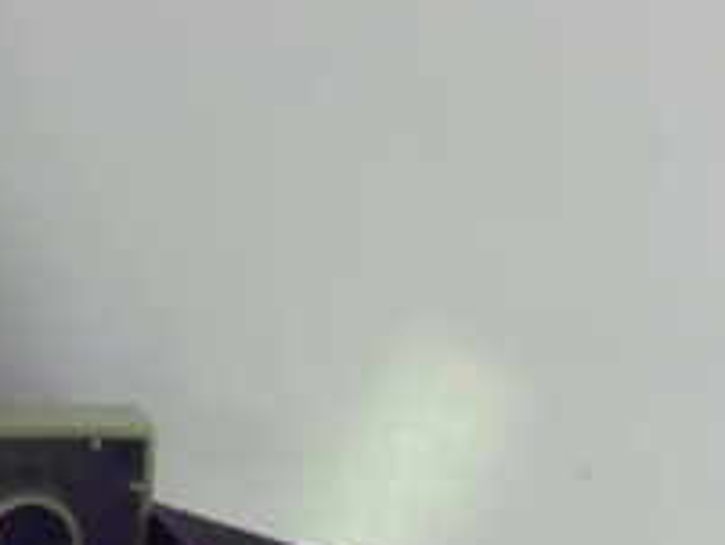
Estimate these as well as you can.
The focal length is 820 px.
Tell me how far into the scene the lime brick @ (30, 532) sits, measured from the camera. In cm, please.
about 9.0 cm
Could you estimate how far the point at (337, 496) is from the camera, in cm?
about 14.4 cm
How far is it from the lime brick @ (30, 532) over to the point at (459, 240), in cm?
about 9.5 cm
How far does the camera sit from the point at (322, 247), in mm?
about 143 mm
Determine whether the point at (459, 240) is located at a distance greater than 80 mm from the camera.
yes
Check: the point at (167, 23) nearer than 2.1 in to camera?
no
